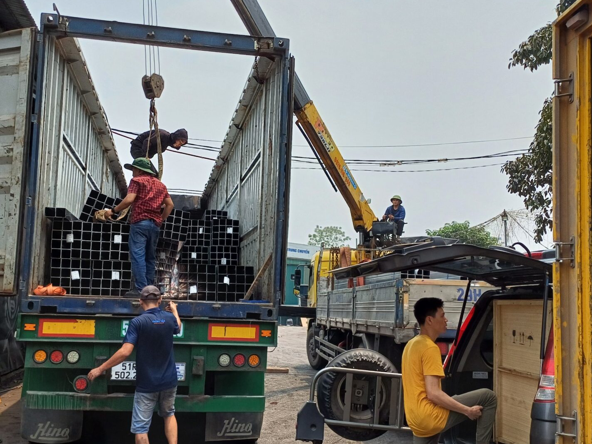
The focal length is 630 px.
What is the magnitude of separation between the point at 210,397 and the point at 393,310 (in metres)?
2.83

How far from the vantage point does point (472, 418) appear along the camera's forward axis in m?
3.76

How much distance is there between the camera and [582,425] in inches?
118

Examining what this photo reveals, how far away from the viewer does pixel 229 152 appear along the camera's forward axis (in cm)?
953

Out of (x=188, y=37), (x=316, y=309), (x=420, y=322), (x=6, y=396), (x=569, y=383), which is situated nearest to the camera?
(x=569, y=383)

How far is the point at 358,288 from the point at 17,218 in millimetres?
5139

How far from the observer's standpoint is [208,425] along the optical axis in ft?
18.1

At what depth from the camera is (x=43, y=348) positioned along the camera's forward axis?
5.11m

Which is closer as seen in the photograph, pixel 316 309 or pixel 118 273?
pixel 118 273

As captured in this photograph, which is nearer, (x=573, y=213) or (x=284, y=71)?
(x=573, y=213)

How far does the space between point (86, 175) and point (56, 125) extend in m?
2.25

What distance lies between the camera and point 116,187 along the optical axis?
40.1 ft

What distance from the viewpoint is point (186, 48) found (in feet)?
19.5

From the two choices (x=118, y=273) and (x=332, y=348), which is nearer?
(x=118, y=273)

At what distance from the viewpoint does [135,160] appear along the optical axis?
6580 millimetres

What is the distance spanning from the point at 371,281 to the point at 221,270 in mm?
2590

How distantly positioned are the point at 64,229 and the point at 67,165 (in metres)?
1.44

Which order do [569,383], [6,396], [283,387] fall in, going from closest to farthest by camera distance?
[569,383] → [6,396] → [283,387]

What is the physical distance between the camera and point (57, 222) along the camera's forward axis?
617 centimetres

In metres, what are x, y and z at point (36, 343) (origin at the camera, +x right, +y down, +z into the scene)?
(-2.17, 1.01, 5.09)

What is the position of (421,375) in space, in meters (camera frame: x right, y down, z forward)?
(0.75, 0.93, 3.80)

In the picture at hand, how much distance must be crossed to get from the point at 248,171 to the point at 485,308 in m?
3.99

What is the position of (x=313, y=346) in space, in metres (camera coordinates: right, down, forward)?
(0.35, 2.64, 13.22)
